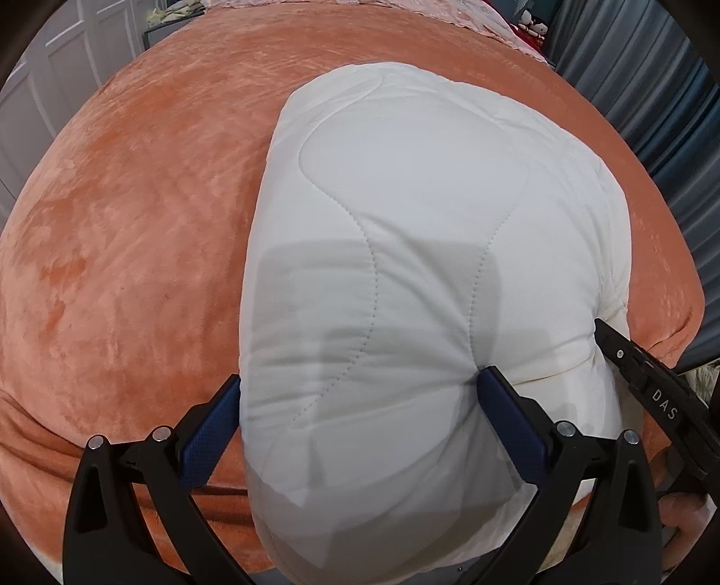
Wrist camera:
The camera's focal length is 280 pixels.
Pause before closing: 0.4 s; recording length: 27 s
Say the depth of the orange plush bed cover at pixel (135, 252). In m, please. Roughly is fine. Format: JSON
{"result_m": 0.16}
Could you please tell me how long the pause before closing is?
The pause before closing is 0.4 s.
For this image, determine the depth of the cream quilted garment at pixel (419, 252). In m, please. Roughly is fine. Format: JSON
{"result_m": 0.10}
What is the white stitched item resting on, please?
On an orange plush cover
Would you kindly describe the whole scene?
A puffy white item with curved stitching lies on a soft orange cover, with black gripper jaws with dark blue pads at it. Grey-blue curtains hang at the upper right, and white panelling is visible at the upper left. Part of a hand can be seen at the lower right.
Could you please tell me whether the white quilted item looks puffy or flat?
The white quilted item looks puffy.
